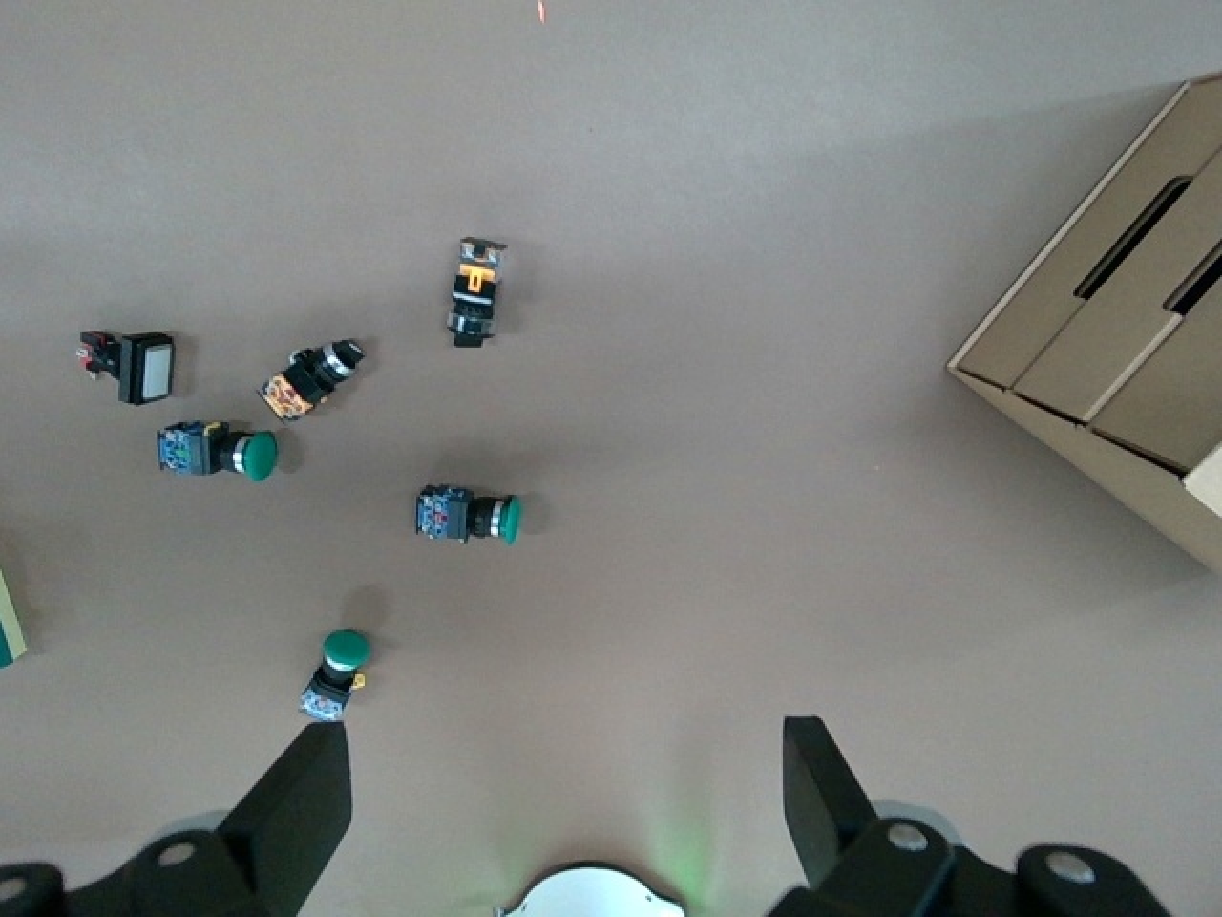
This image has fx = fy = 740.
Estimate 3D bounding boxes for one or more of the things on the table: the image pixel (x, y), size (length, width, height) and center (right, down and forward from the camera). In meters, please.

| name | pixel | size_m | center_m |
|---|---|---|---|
| black white plastic object | [142, 363] | [0.064, 0.049, 0.032] | [-0.361, -0.072, 0.547] |
| small bottle teal cap | [260, 453] | [0.033, 0.014, 0.033] | [-0.268, -0.004, 0.569] |
| small bottle teal cap | [346, 648] | [0.035, 0.019, 0.032] | [-0.220, 0.159, 0.625] |

